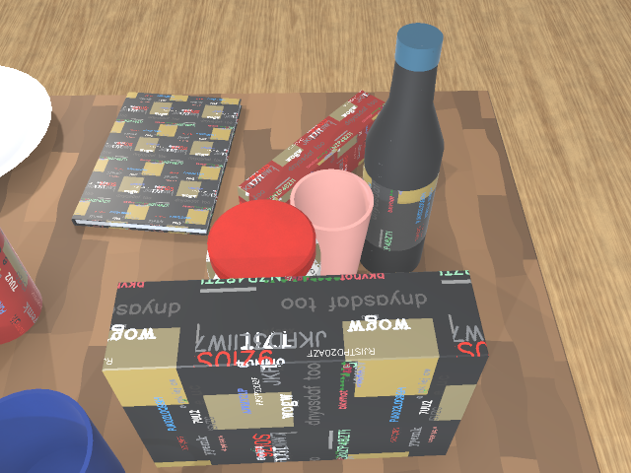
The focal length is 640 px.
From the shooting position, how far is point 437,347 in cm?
35.6

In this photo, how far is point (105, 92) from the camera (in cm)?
216.4

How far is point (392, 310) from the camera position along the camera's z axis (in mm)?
371

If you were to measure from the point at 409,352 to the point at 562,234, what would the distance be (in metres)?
1.553

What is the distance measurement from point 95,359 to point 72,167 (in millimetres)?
235

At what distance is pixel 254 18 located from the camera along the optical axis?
8.017ft

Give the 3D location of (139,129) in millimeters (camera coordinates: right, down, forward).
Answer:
(-190, -116, 686)

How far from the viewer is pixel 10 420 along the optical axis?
416 millimetres

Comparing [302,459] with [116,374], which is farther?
[302,459]

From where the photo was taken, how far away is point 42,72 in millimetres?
2233

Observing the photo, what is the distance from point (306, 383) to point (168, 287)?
0.101 metres

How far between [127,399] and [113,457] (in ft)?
0.276

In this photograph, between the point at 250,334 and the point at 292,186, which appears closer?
the point at 250,334

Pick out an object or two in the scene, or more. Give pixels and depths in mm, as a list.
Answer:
- book [161, 165]: 652 mm
- cup [336, 209]: 540 mm

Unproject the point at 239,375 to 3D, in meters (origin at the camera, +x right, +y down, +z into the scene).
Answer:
(-0.043, 0.079, 0.360)

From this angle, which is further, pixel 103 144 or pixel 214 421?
pixel 103 144

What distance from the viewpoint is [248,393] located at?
0.378 meters

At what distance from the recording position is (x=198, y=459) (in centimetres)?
45.9
